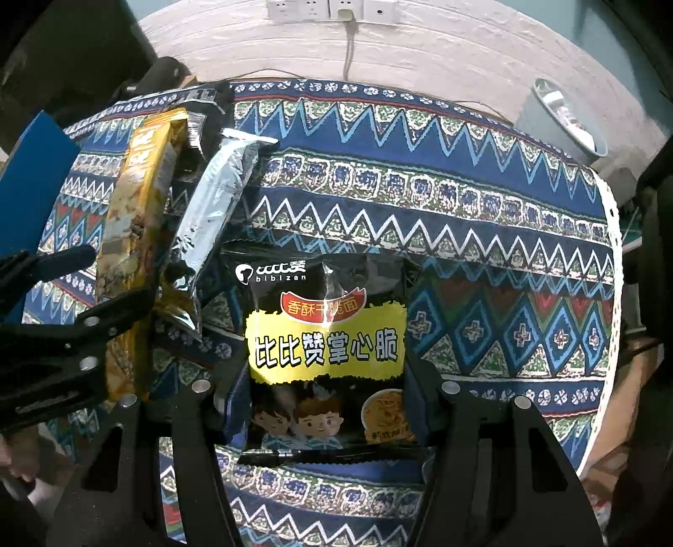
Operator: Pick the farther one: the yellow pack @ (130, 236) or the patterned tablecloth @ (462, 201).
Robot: Probably the patterned tablecloth.
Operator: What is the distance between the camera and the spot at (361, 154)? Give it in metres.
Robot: 0.164 metres.
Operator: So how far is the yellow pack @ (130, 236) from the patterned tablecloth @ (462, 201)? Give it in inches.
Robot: Close to 8.4 inches.
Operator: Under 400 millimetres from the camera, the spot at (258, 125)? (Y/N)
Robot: Y.
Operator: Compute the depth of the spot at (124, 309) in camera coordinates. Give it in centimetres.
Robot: About 10.3 centimetres from the camera.
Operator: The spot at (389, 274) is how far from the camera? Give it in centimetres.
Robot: 9.7 centimetres or so.
